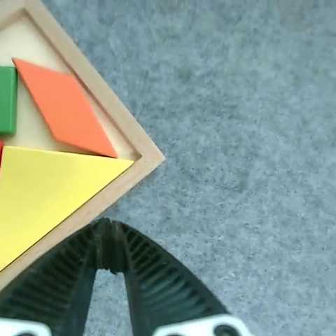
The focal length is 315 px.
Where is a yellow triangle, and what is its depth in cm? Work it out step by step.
Pixel: (47, 197)
Edge pixels: (3, 150), (61, 221)
Apparent size = √((61 - 3)² + (221 - 150)²) = 92 px
Real size ≈ 4.7 cm
Distance from the camera = focal length × real size / apparent size = 315 × 4.7 / 92 = 16.1 cm
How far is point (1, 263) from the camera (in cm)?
15.7
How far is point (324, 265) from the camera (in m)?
0.194
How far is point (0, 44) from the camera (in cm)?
17.0
